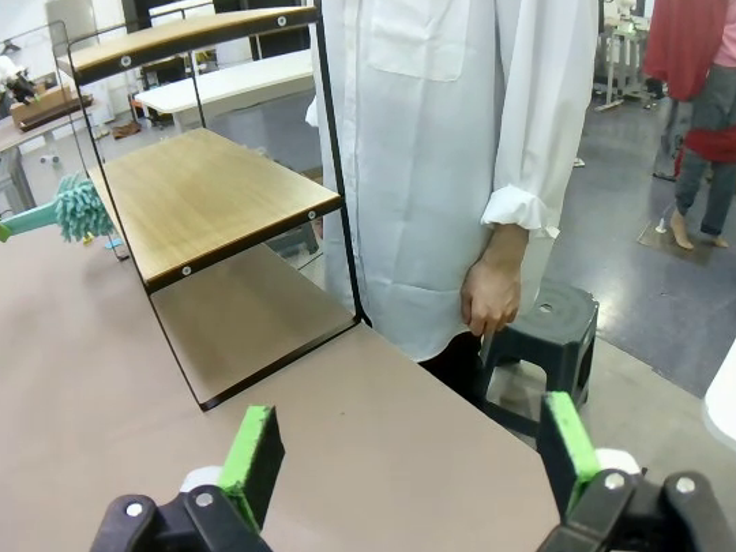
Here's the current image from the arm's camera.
How far does point (210,281) sit from the shelf at (213,196)?
Answer: Point (210,281) lies at a distance from the shelf at (213,196) of about 19.7 centimeters.
Report the depth value at the brush at (82,210).
Answer: From where the picture was taken, the brush at (82,210) is about 62.6 centimeters away.
Compare the black stool at (539,327) with the shelf at (213,196): which one is closer to the camera?
Answer: Of the black stool at (539,327) and the shelf at (213,196), the shallower in depth is the shelf.
